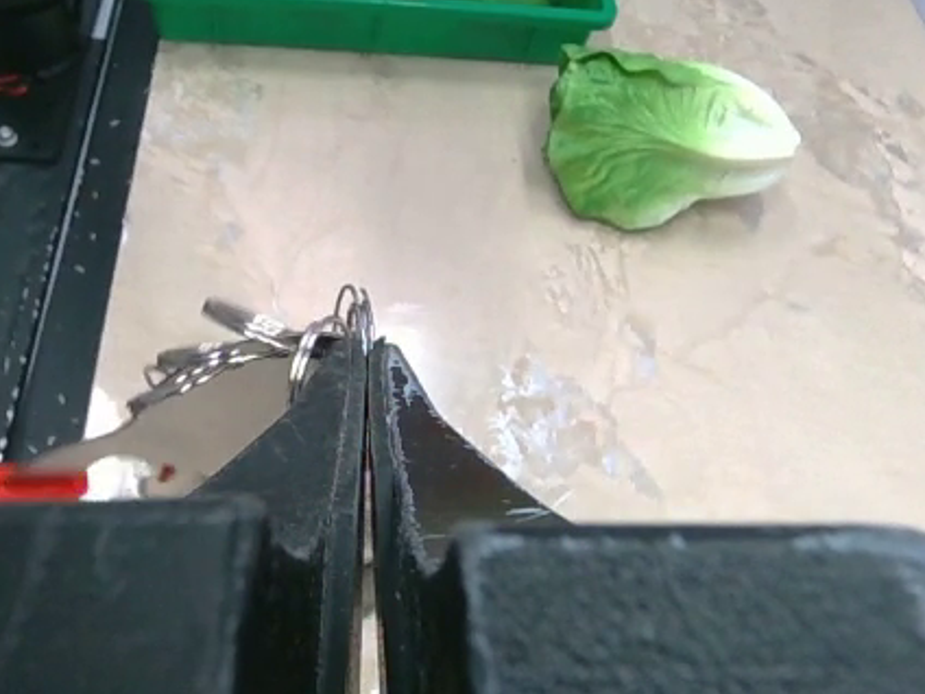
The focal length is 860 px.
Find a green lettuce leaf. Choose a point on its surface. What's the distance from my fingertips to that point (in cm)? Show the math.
Where the fingertips would meet: pixel (366, 361), depth: about 14.9 cm
Green lettuce leaf: pixel (651, 136), depth: about 57.9 cm
Forward = object depth - fingertip depth = 57.9 - 14.9 = 43.0 cm
Right of the fingertips: about 18.8 cm
Down from the fingertips: about -10.0 cm
Distance = sqrt(forward^2 + right^2 + down^2) = sqrt(43.0^2 + 18.8^2 + (-10.0)^2) = 48.0 cm
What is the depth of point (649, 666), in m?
0.03
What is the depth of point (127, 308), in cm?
54.0
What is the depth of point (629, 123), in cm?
57.9
